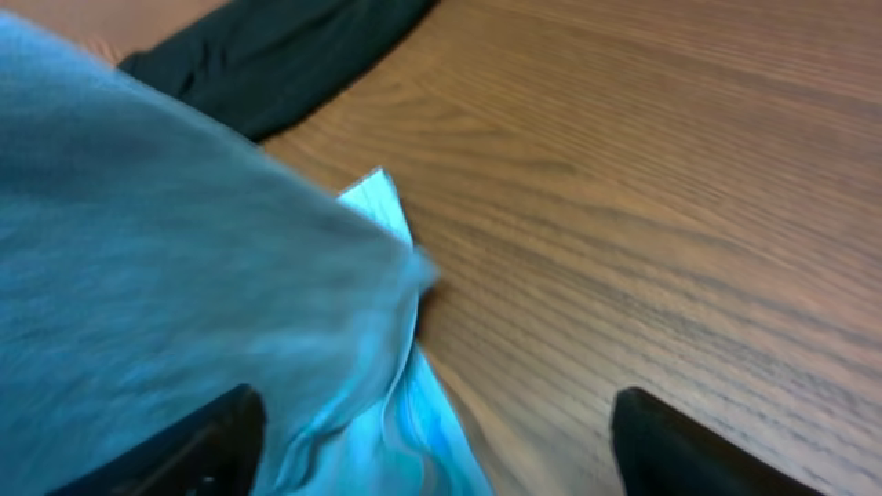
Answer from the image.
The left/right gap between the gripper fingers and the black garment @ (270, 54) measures 139 millimeters to the left.
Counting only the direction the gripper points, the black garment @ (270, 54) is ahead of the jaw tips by 326 millimeters.
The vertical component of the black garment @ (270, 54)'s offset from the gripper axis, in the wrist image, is 63 millimeters up.
